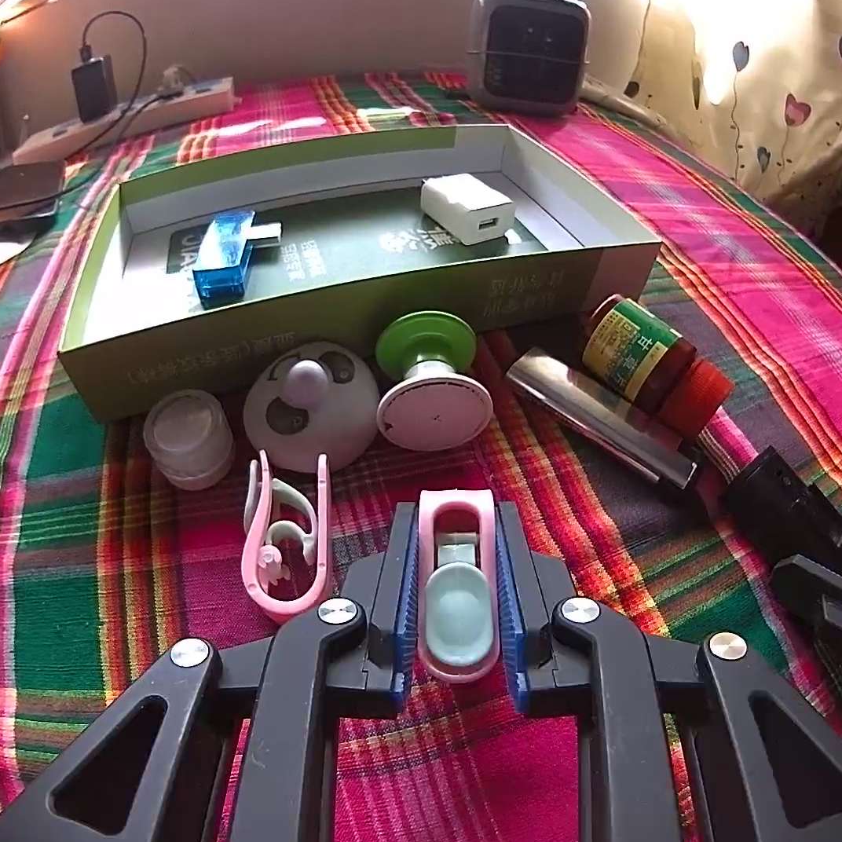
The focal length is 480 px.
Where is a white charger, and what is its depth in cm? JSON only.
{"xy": [469, 208], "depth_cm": 21.7}
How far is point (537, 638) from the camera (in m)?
0.073
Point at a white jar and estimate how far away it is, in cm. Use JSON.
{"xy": [188, 436], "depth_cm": 12.6}
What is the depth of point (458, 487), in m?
0.145
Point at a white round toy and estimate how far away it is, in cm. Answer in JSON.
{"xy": [309, 404], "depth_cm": 13.7}
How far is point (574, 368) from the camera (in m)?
0.171
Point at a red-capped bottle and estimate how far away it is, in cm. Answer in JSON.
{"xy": [657, 357], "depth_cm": 15.3}
